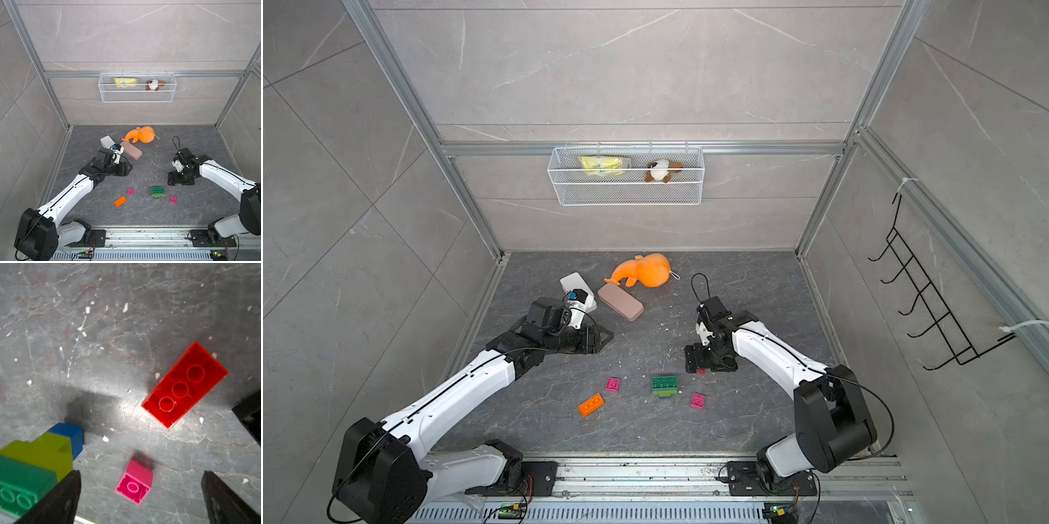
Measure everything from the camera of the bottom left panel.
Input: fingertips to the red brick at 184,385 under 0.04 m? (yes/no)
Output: no
